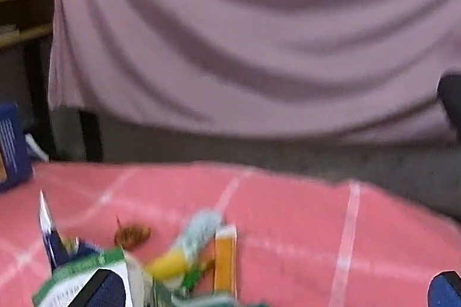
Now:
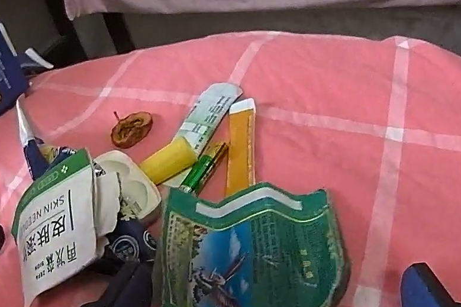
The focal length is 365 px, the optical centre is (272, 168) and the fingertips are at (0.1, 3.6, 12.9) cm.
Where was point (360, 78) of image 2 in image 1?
[319, 216]
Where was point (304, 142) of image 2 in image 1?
[273, 264]
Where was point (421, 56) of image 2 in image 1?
[369, 200]
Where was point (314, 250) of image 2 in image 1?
out of view
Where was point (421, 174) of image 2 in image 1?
[363, 291]
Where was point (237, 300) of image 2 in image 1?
out of view
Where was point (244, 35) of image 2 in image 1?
[225, 168]
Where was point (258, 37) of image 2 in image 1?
[238, 173]
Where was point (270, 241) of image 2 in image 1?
out of view
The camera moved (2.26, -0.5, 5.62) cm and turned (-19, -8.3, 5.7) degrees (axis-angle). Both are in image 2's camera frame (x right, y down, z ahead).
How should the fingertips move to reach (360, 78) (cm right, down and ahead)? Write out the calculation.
Match in image 1: (319, 216)
Lens distortion: too large to triangulate
Depth by eye ≈ 22.1 cm
Right of the camera ≈ 5.6 cm
Down from the camera ≈ -5.7 cm
From the fingertips = (right, down, depth) − fingertips = (5.6, -5.7, 22.1) − (0.1, 3.6, 12.9) = (5.5, -9.3, 9.2) cm
Is that point where the fingertips would close? no
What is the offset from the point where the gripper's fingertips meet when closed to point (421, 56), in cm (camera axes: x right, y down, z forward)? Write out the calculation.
Match in image 1: (369, 200)
Lens distortion: too large to triangulate
Depth by eye ≈ 22.8 cm
Right of the camera ≈ 10.3 cm
Down from the camera ≈ -7.7 cm
From the fingertips = (right, down, depth) − fingertips = (10.3, -7.7, 22.8) − (0.1, 3.6, 12.9) = (10.2, -11.3, 9.9) cm
Is that point where the fingertips would close? no
